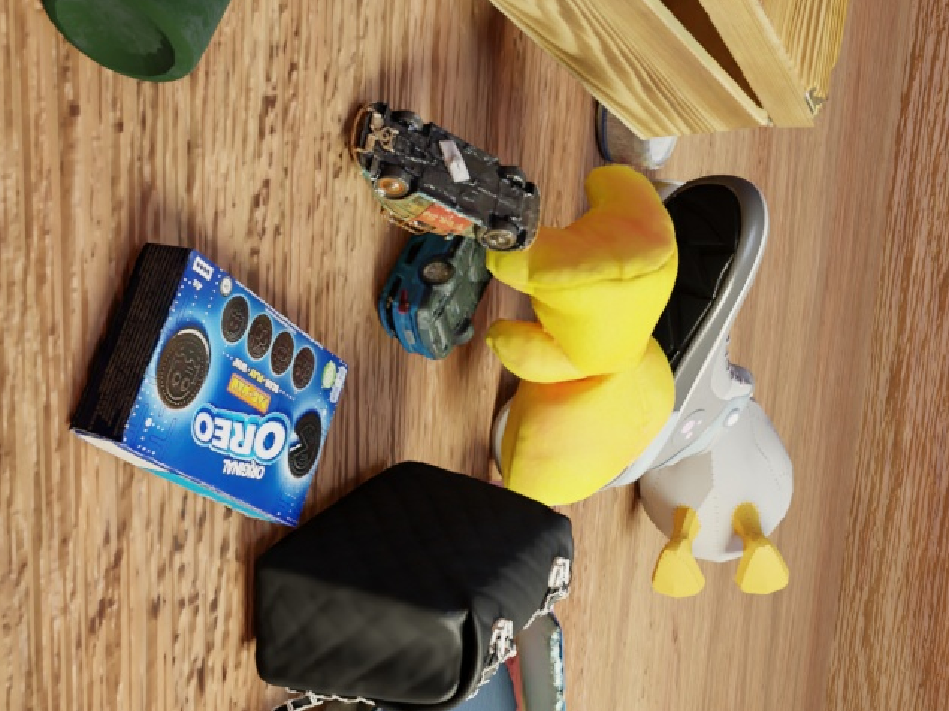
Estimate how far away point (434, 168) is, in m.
0.681
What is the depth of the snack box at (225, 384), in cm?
58.3
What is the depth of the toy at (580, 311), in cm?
79.5
